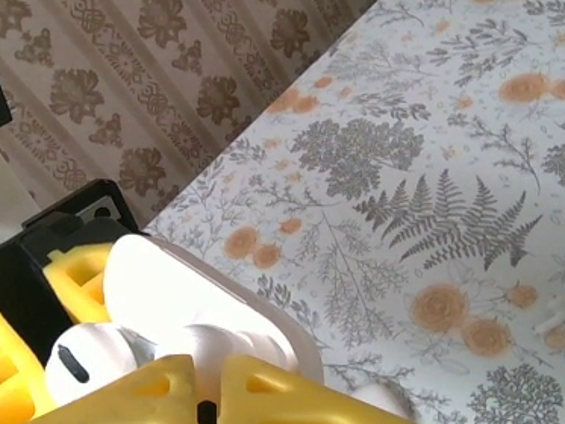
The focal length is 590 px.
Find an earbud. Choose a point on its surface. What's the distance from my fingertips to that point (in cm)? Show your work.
Where the fingertips would meet: at (207, 385), depth ≈ 9.3 cm
Earbud: at (93, 356), depth ≈ 11.7 cm
Forward = object depth - fingertip depth = 11.7 - 9.3 = 2.4 cm
Right of the fingertips ≈ -2.2 cm
Down from the fingertips ≈ 0.3 cm
Total distance = sqrt(forward^2 + right^2 + down^2) = sqrt(2.4^2 + (-2.2)^2 + 0.3^2) = 3.3 cm
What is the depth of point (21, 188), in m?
0.196
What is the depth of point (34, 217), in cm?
20.1
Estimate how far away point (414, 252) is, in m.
0.487
